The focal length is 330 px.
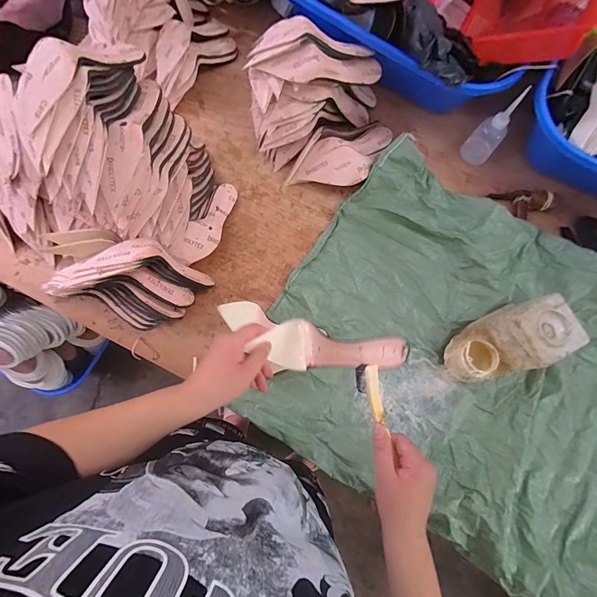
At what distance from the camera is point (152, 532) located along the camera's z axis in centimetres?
22.5

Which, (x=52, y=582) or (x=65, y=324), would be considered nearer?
(x=52, y=582)

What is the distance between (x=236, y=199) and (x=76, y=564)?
656 mm

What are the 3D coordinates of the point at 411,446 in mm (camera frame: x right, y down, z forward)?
(143, 186, 421)

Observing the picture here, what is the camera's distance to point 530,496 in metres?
0.604

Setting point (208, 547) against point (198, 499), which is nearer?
point (208, 547)

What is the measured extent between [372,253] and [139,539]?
2.030 ft

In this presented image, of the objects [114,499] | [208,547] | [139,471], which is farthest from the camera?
[139,471]

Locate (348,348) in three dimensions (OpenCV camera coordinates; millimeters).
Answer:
(75, 75, 499)

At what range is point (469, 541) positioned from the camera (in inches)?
22.97

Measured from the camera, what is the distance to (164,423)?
14.63 inches

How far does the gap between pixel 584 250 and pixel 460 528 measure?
57.3 centimetres

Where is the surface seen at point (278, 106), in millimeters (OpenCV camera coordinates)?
(-41, -400, 696)

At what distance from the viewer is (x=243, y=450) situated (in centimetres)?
43.6

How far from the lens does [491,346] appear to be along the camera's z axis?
2.008ft

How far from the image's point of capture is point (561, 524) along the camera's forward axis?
60.3 centimetres

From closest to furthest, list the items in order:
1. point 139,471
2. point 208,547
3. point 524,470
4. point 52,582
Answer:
1. point 52,582
2. point 208,547
3. point 139,471
4. point 524,470

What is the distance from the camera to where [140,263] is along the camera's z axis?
1.820ft

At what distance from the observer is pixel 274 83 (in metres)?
0.665

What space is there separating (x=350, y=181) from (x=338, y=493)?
43.38 inches

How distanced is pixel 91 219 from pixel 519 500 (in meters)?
0.948

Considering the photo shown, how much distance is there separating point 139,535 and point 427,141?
87.9 cm
